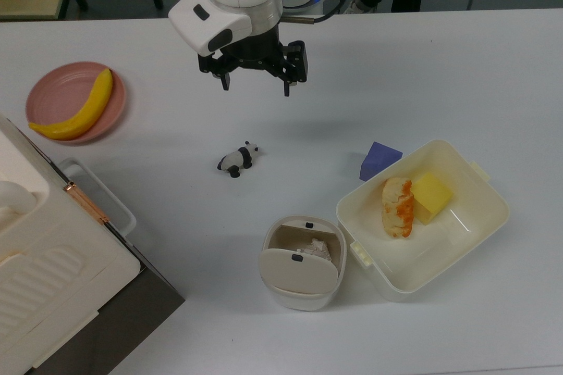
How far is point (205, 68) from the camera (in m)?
0.66
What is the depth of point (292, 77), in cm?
67.5
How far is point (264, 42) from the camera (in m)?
0.57
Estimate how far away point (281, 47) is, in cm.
62.8
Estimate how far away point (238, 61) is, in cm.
62.7
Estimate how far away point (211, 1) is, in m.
0.51
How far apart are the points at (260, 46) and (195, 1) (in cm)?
9.2
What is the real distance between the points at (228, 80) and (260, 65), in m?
0.10
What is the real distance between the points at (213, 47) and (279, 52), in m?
0.12
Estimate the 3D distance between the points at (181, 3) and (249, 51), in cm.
9.7
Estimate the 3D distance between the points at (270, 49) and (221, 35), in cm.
9.0
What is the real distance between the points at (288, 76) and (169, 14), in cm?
19.2
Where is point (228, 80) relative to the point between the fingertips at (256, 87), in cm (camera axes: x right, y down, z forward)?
-4.3, -0.9, -0.4
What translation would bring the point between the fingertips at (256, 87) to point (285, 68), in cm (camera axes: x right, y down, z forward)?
4.9, -1.9, -3.9
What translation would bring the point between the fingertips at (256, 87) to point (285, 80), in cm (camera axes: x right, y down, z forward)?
4.8, 0.0, -4.4
